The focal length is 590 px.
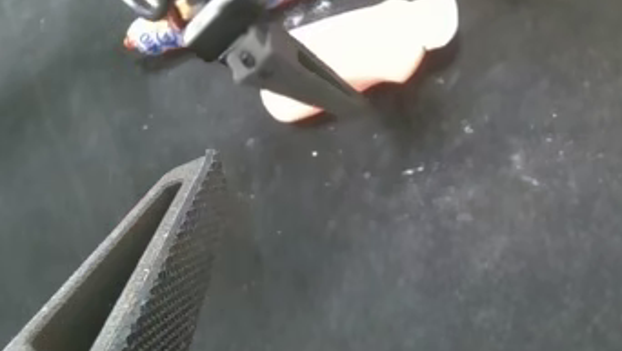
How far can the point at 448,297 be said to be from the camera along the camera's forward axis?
0.869 ft

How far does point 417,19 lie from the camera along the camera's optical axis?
12.83 inches

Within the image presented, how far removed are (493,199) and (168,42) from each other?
258 mm

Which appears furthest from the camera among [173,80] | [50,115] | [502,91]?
[50,115]

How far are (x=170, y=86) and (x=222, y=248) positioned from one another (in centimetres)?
14.1

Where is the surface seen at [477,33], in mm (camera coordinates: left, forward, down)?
(-95, 331, -81)

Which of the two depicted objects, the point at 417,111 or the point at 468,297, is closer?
the point at 468,297

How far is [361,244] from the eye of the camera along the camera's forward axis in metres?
0.299

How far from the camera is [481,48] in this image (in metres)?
0.325

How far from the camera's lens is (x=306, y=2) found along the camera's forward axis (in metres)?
0.407

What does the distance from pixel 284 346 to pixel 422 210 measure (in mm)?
96

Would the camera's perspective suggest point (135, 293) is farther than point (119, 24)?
No

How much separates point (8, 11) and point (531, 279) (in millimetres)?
517

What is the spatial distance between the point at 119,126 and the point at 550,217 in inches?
11.57

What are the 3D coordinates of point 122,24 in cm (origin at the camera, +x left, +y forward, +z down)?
(14.1, 48.3, -11.5)

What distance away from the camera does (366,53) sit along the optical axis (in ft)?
1.076

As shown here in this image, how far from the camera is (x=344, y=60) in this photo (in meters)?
0.333

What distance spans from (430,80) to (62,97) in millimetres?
285

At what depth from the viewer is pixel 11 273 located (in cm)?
40.0

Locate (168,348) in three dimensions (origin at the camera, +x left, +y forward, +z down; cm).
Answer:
(2.6, 11.1, 3.2)

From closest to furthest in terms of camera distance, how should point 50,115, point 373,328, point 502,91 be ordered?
point 373,328
point 502,91
point 50,115

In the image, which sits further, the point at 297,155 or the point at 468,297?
the point at 297,155

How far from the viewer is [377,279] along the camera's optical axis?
0.285 m
